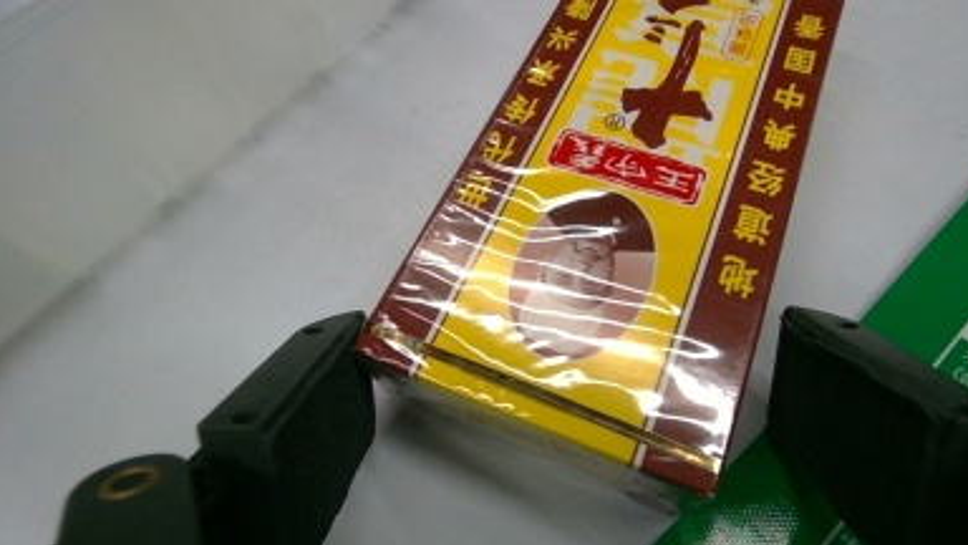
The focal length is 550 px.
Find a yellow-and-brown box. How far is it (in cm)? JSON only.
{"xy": [565, 319], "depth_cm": 7.7}
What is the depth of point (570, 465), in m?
0.097
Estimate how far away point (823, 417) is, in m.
0.075
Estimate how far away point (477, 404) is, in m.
0.084
